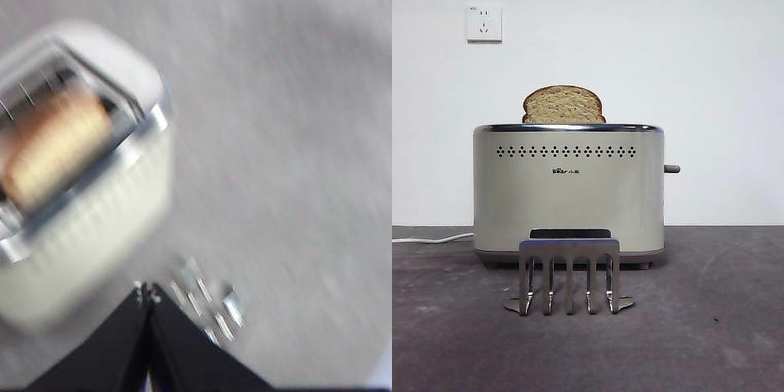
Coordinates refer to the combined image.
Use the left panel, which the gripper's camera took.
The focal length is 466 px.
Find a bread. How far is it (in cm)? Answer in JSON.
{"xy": [53, 143], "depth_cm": 36.4}
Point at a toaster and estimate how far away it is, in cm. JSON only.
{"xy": [89, 225], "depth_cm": 42.9}
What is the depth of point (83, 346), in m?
0.094
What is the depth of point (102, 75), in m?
0.449
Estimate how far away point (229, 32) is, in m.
0.739
